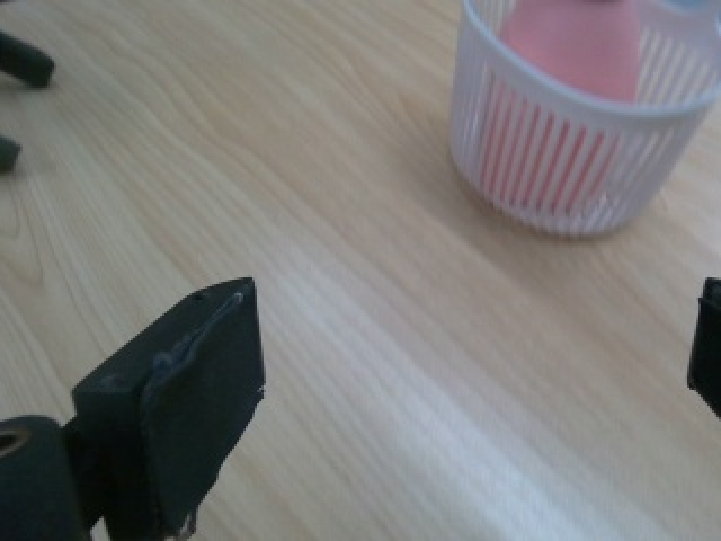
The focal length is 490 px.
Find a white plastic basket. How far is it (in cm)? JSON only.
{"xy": [566, 154], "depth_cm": 21.1}
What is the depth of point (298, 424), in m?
0.206
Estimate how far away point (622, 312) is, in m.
0.243
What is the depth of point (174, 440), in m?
0.065
